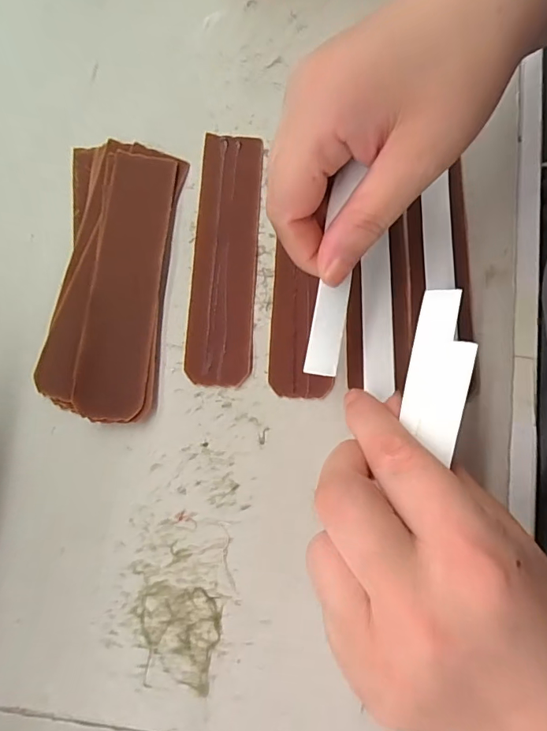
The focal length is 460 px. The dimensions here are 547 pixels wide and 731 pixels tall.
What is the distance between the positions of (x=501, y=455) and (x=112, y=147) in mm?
255

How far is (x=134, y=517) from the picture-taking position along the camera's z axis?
211mm

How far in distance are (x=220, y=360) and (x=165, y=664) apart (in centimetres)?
13.5

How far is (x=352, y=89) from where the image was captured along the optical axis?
0.506 ft

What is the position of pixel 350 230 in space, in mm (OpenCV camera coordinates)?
(30, -54, 182)

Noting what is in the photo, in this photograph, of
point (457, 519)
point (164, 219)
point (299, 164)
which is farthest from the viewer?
point (164, 219)

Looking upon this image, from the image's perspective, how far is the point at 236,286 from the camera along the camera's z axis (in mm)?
234

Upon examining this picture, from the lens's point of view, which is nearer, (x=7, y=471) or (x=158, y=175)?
(x=7, y=471)

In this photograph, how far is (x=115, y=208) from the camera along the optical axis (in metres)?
0.238

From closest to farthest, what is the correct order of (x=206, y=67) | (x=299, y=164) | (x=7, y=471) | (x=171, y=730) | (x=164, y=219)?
(x=299, y=164) → (x=171, y=730) → (x=7, y=471) → (x=164, y=219) → (x=206, y=67)

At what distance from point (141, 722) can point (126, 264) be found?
8.01 inches

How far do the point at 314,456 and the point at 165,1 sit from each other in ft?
0.931

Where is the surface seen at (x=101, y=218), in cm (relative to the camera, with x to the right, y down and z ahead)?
(-8.9, -7.6, 23.7)

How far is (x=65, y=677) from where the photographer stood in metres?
0.196

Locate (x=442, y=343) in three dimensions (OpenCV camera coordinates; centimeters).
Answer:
(6.8, -0.9, 18.6)

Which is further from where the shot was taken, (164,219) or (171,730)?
(164,219)

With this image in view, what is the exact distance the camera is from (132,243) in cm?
23.5

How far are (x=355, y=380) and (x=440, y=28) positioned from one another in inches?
5.50

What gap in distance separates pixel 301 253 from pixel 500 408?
127 mm

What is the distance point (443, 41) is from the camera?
5.92 inches

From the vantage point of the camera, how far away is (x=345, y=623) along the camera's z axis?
0.492 feet

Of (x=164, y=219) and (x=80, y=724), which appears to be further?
(x=164, y=219)

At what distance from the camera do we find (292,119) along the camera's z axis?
170 millimetres
